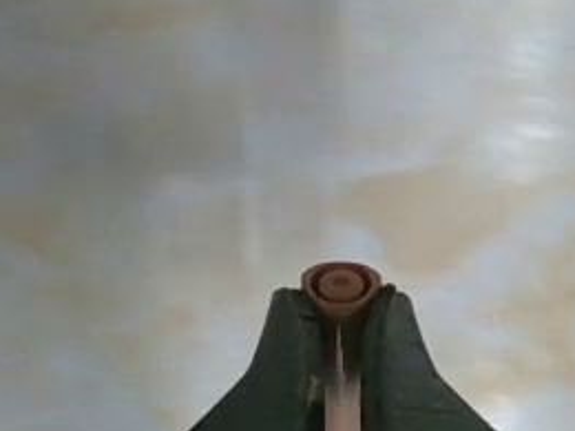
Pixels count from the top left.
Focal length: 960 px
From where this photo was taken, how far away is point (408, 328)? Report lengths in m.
0.127 m, roughly.

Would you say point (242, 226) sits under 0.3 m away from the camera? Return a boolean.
true

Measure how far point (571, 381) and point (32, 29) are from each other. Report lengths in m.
It comes to 0.136 m.

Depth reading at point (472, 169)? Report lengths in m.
Maybe 0.180 m.

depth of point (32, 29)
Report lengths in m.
0.154 m from the camera.

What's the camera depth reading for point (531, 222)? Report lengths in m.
Its depth is about 0.188 m.

